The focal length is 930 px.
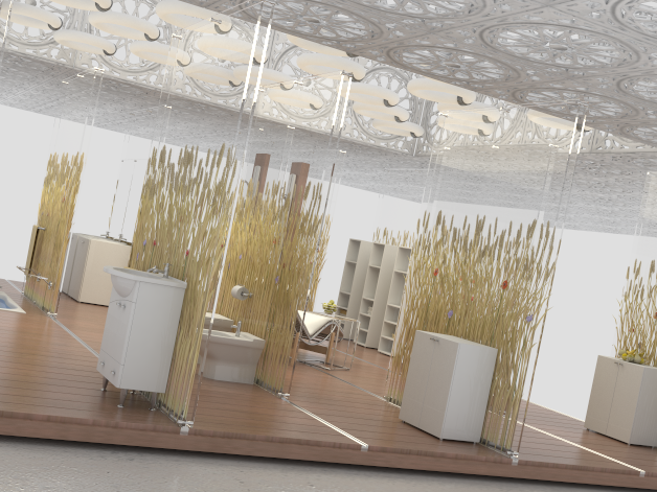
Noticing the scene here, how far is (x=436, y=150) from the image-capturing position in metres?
8.17

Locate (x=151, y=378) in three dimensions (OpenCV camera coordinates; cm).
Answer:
(-110, 83, 573)

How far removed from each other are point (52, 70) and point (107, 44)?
1450 mm

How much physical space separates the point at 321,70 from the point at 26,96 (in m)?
7.62

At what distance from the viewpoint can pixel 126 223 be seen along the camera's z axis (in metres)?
12.1

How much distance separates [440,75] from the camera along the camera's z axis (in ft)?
25.1

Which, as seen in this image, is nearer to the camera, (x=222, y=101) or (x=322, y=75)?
(x=222, y=101)

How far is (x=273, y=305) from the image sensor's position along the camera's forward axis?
7.60 metres

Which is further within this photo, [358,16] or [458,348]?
[458,348]

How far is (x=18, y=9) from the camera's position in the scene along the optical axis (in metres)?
9.50

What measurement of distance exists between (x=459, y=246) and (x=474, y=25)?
7.10ft

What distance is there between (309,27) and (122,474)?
12.8 feet

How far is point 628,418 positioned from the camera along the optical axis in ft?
27.9

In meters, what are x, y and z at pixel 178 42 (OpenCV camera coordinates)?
(-1.11, -1.51, 6.89)

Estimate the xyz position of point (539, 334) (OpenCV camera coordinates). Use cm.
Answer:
(151, 64, 667)

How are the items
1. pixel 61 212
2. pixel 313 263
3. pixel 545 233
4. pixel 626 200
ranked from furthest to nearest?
pixel 626 200 → pixel 61 212 → pixel 313 263 → pixel 545 233

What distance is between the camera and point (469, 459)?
6.43m

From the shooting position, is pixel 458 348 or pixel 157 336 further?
pixel 458 348

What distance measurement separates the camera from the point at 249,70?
547cm

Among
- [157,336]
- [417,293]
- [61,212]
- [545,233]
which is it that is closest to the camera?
[157,336]

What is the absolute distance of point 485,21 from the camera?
19.1ft

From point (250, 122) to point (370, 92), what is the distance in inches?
195

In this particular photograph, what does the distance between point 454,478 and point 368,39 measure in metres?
3.22
